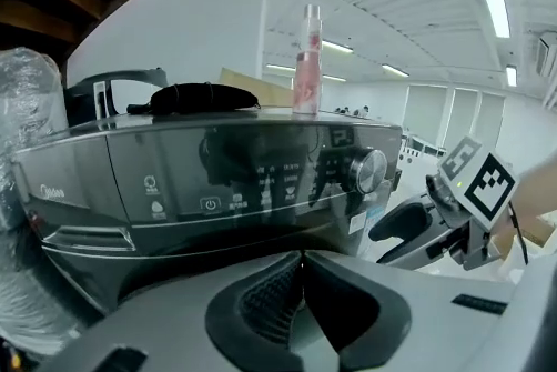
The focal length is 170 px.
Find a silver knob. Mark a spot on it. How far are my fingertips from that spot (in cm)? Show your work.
Where the fingertips would meet: at (309, 249), depth ≈ 11.0 cm
Silver knob: at (367, 171), depth ≈ 21.3 cm
Forward = object depth − fingertip depth = 21.3 − 11.0 = 10.3 cm
Right of the fingertips ≈ 8.5 cm
Down from the fingertips ≈ -5.4 cm
Straight-line distance = √(forward² + right² + down²) = √(10.3² + 8.5² + (-5.4)²) = 14.4 cm
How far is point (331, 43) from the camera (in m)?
3.033
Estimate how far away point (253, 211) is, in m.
0.171
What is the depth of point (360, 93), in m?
6.165
